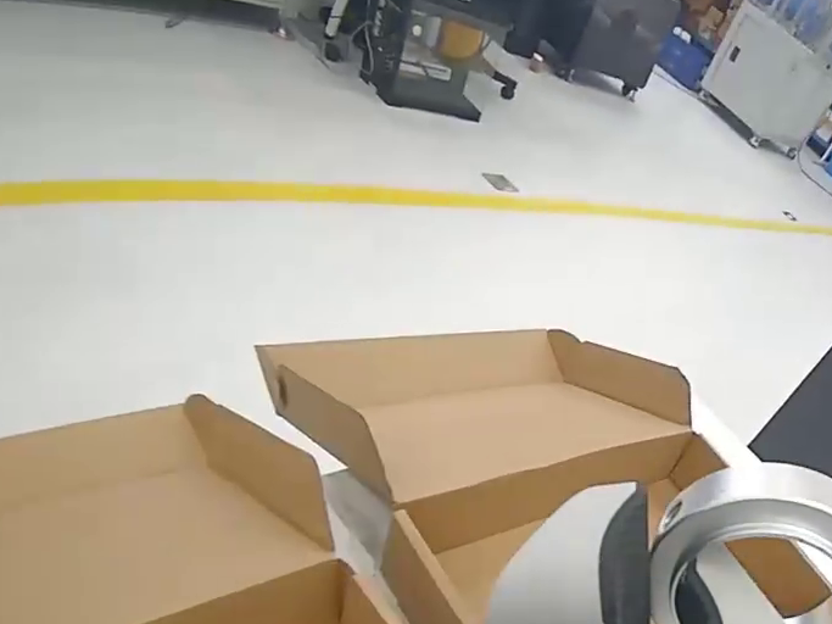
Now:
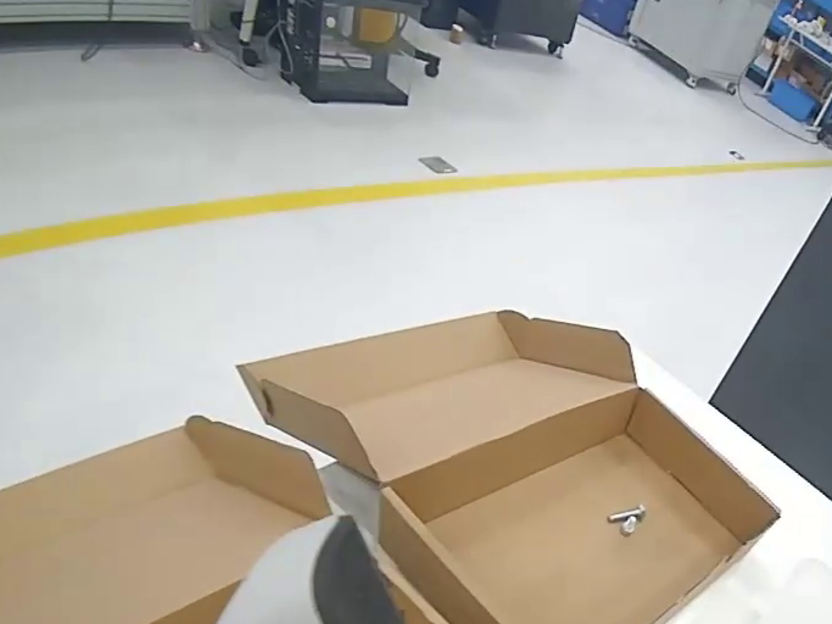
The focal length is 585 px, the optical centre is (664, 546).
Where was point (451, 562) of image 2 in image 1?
[462, 611]
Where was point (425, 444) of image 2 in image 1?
[451, 463]
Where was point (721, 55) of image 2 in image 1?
[786, 120]
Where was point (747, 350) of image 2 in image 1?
[789, 406]
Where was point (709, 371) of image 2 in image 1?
[745, 425]
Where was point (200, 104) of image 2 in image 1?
[274, 88]
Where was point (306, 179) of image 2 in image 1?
[367, 176]
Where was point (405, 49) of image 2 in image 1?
[484, 68]
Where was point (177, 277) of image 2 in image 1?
[220, 250]
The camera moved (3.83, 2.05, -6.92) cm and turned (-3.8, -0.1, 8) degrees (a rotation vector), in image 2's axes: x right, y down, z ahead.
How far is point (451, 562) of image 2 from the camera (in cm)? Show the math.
Same point in image 1: (462, 611)
Lens distortion: small
Corrected for the turn = (462, 611) rotated by (3.8, 0.1, -8) degrees = (473, 599)
Disparity in y = 599 - 562 = 37 px
Pixels from centre = 599 - 546 = 53 px
Depth = (focal length * move down - pixels from centre * move ahead) / disparity = (585 * 2.05 - 53 * (-6.92)) / 37 = (1199.25 - (-366.76)) / 37 = 1566.01 / 37 = 42.3 cm
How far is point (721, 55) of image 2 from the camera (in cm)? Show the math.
Same point in image 1: (786, 120)
Lens distortion: too large to triangulate
Depth: about 478.9 cm
